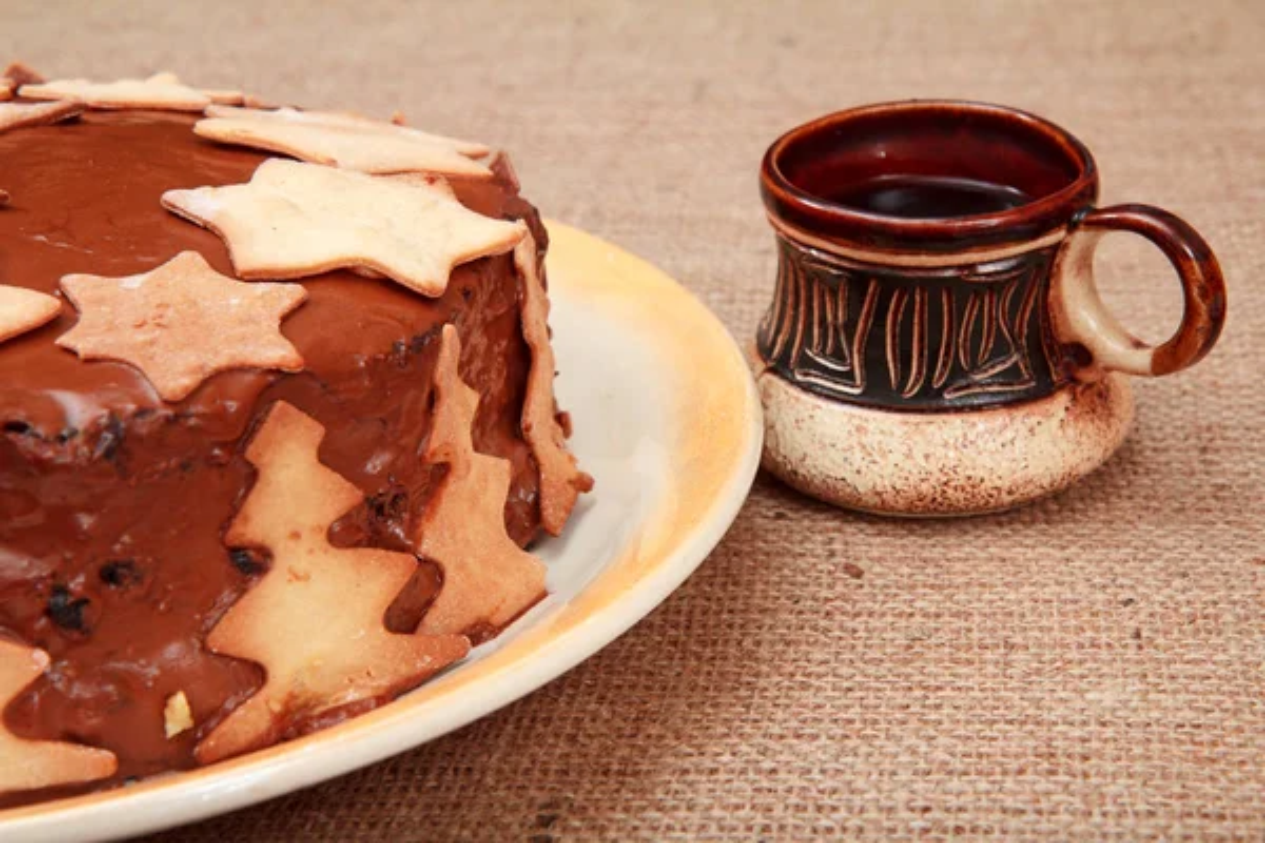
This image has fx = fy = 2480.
<question>How far does the camera sit from the brown glazed mug located at (951,308), in cm? Just the number.</question>
<answer>60.1</answer>
<question>Which of the star-shaped cookie located at (344,226) or the point at (1236,424) is the shorter distance from the camera?</question>
<answer>star-shaped cookie located at (344,226)</answer>
<question>Judging from the image, how far is the star-shaped cookie located at (344,226) from the brown glazed mug located at (951,308), in cm? Just the number.</question>
<answer>15.1</answer>
<question>The point at (1236,424) is how far from the mug rim located at (928,230), in cm? Just the number.</question>
<answer>13.2</answer>
<question>How far does the point at (795,515) sit from the point at (677,327), in cm? Just the number.</question>
<answer>6.2</answer>
